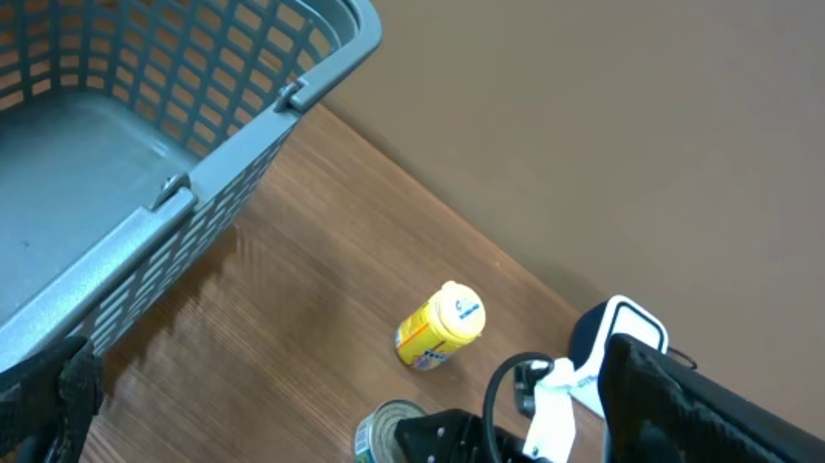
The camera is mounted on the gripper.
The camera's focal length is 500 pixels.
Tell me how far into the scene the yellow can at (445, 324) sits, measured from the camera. 47.2 cm
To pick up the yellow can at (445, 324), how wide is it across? 5.2 cm
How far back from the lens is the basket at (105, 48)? 50.4 cm
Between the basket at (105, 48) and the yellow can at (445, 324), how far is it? 43.4 cm
